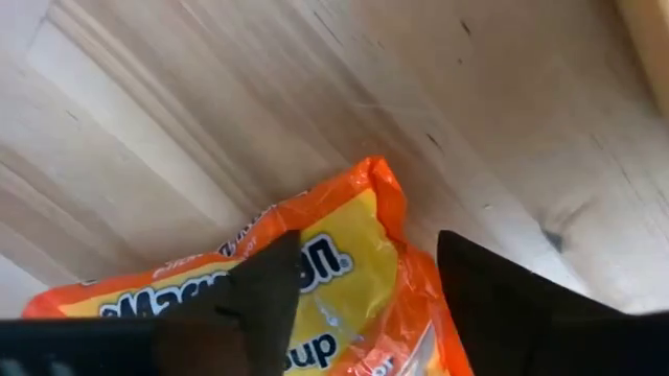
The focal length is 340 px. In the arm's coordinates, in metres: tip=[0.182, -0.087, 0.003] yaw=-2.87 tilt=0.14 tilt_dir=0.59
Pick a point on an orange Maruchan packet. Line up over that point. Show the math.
Orange Maruchan packet: pixel (374, 328)
Where the gripper would land: (374, 246)
Offset right in the image ≈ 0.002 m
Offset up in the image ≈ -0.015 m
Image right, in the arm's axes = (cos(yaw), sin(yaw)) = (cos(-2.87), sin(-2.87)) = (-0.963, -0.268)
Image up, in the arm's axes = (-sin(yaw), cos(yaw)) = (0.268, -0.963)
Move = offset right × image right + offset up × image up = 0.002 × (-0.963, -0.268) + (-0.015) × (0.268, -0.963) = (-0.006, 0.014) m
Goal = tip + move = (0.182, -0.087) + (-0.006, 0.014) = (0.176, -0.073) m
Distance to move = √((-0.006)² + 0.014²) = 0.015 m
Lined up before moving (within 0.02 m)? 0.015 < 0.02, so yes
